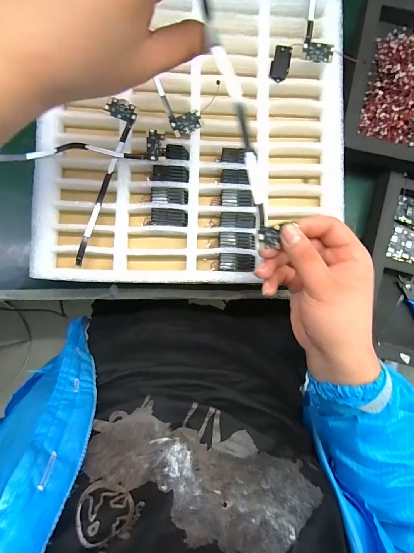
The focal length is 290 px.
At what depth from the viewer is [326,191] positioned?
0.333 m

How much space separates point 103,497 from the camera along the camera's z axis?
0.618 ft

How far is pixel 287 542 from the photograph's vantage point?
0.644 ft

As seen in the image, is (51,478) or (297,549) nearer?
(51,478)

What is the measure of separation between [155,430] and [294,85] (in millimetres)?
396

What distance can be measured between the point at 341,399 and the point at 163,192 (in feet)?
0.896

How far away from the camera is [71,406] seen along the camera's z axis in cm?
23.7

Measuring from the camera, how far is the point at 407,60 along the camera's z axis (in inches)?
14.48

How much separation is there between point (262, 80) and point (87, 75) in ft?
0.789

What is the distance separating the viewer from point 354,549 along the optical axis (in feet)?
0.692

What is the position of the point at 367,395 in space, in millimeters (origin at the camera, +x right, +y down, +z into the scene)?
(141, 105, 251)

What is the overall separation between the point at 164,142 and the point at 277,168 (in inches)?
5.57

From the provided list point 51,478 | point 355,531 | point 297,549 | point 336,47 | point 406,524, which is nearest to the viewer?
point 51,478

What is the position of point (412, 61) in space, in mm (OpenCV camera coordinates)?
(263, -275, 366)

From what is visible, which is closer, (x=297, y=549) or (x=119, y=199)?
(x=297, y=549)

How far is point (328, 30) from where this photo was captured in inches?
13.30

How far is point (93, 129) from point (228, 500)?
405 millimetres

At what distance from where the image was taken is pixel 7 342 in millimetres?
1069

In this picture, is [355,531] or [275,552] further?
[355,531]

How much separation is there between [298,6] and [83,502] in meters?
0.514

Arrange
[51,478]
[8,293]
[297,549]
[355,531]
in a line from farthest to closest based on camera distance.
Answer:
1. [8,293]
2. [355,531]
3. [297,549]
4. [51,478]

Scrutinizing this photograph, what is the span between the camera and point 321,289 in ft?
0.755

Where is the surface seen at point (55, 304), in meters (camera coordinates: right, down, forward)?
(-0.558, 0.103, 1.054)
